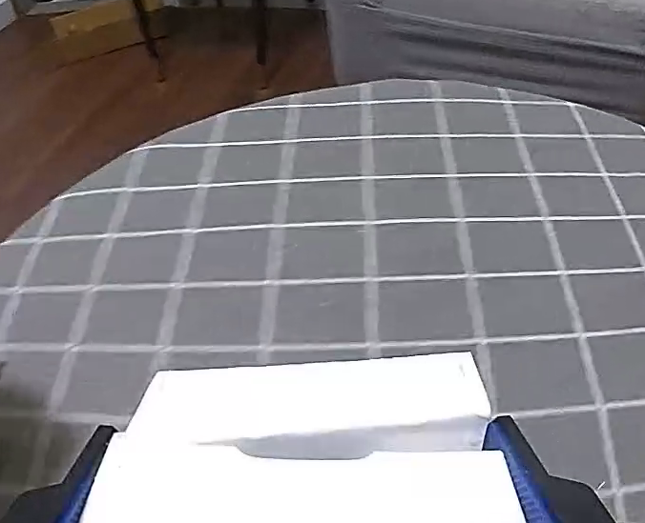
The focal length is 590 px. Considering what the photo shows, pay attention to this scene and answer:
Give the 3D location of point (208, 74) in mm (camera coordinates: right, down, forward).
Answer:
(-285, -473, 1410)

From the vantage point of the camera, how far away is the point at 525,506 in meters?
0.089

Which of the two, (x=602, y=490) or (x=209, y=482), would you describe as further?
(x=602, y=490)

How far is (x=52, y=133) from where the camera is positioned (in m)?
1.311

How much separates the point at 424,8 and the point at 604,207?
76.7 cm

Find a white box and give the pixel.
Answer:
[305,516]

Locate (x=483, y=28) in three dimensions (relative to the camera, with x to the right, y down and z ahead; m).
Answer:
(0.270, -0.390, 0.899)

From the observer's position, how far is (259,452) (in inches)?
4.17

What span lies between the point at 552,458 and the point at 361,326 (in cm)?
8.7

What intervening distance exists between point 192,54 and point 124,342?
143.0 cm

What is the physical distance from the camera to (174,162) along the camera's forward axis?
0.986ft

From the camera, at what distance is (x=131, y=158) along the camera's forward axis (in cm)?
30.5

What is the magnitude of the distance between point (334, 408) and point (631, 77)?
99.4cm

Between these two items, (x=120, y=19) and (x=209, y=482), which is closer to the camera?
(x=209, y=482)

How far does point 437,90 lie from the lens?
32.7 centimetres

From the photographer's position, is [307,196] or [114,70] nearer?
[307,196]

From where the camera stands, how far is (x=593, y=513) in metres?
0.082

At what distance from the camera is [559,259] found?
23.7 centimetres
